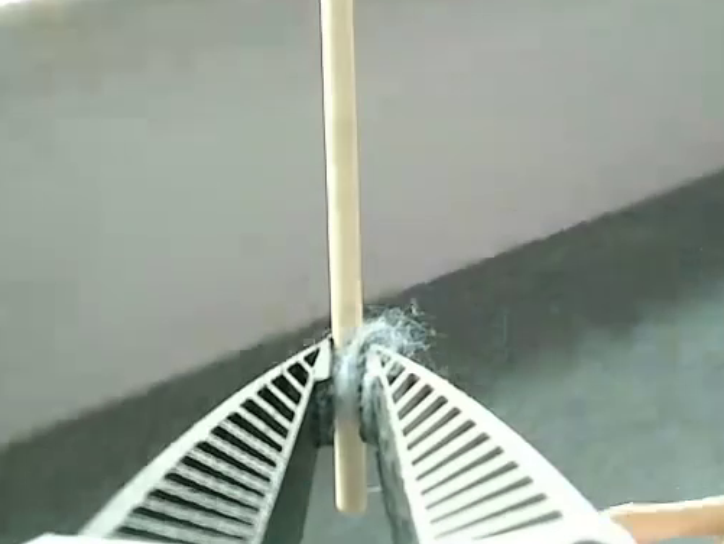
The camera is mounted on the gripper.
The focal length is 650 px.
<question>please estimate depth for the point at (125,327)
a: 42 cm b: 22 cm c: 60 cm d: 30 cm</question>
<answer>a</answer>
<question>Could you figure out which of the point at (425,313) and the point at (445,434) is farther away?
a: the point at (425,313) b: the point at (445,434)</question>
<answer>a</answer>
<question>Need the farther of the point at (10,197) and the point at (711,278) from the camera.
a: the point at (10,197) b: the point at (711,278)</question>
<answer>b</answer>
<question>Compared with the point at (419,60), is the point at (179,343) farther from the camera?
a: Yes b: No</question>
<answer>a</answer>
<question>Estimate, in the real 3D scene, the distance from the point at (425,313) to the point at (179,343).
a: 27 cm b: 43 cm c: 17 cm</question>
<answer>c</answer>
